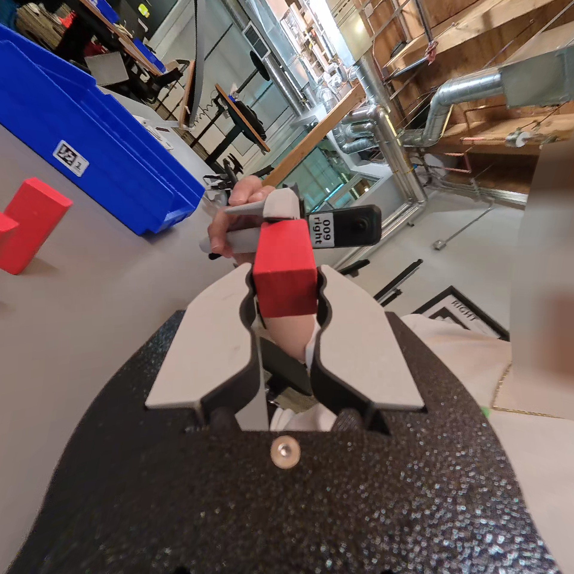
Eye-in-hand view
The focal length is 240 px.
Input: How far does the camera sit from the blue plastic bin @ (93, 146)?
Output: 0.35 meters
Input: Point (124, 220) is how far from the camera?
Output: 0.40 meters
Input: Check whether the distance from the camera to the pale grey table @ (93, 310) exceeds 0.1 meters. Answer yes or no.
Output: yes
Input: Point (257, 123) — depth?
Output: 2.56 meters
